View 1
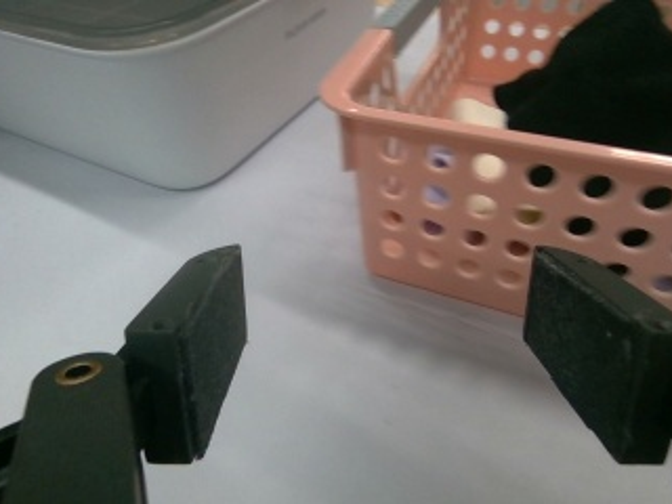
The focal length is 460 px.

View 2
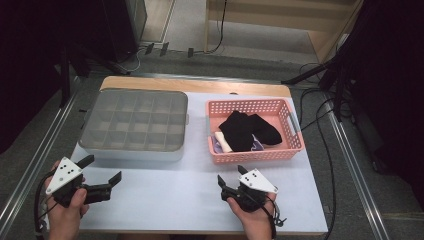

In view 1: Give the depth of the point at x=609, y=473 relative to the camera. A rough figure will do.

14 cm

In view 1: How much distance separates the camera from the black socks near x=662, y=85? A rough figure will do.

17 cm

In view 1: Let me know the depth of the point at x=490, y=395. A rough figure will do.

16 cm

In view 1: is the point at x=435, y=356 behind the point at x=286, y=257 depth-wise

no

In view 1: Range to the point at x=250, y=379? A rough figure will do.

17 cm

